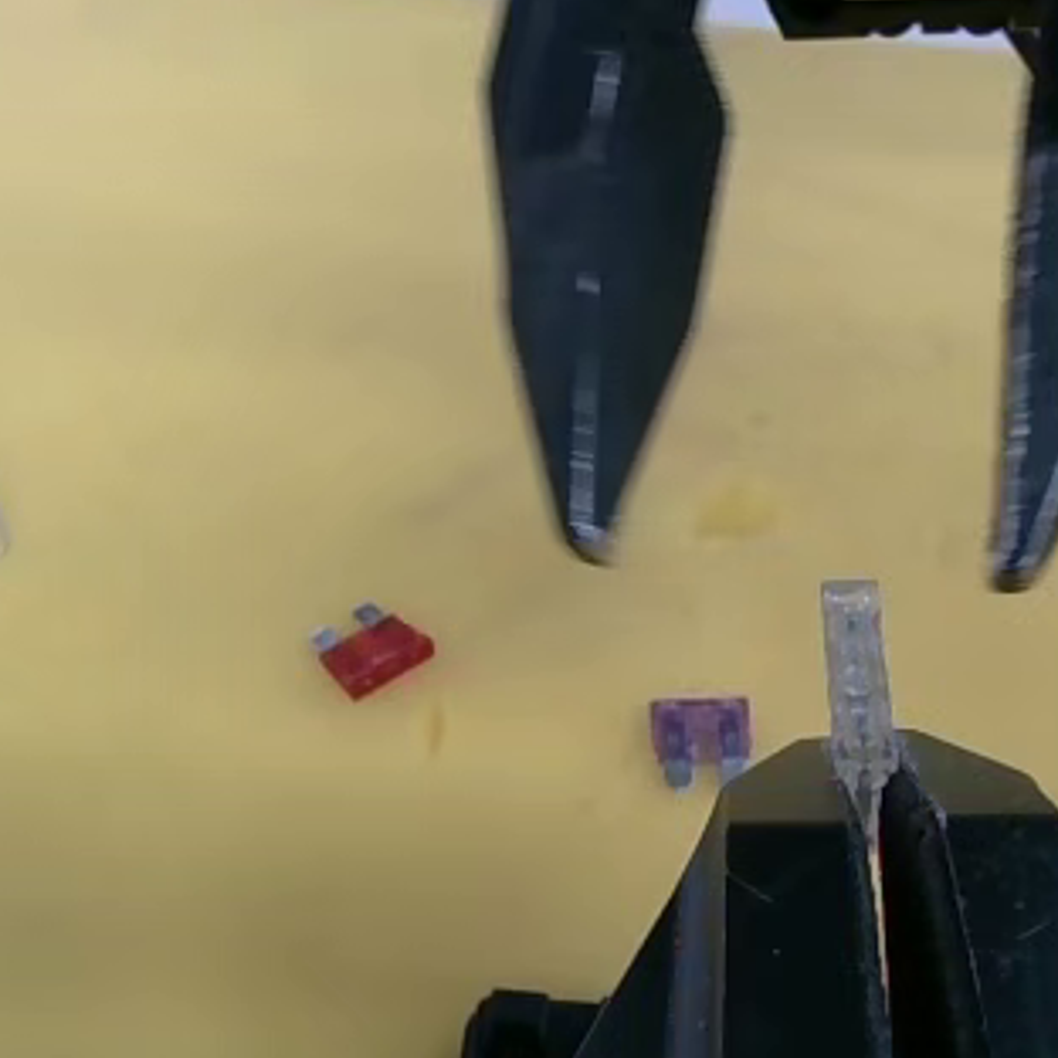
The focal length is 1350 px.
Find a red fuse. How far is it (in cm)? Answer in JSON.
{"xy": [371, 656], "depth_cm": 24.7}
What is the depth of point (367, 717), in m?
0.243
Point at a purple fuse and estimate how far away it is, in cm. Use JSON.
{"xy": [700, 737], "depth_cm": 24.4}
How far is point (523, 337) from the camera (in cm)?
11.5
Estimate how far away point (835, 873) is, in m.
0.071
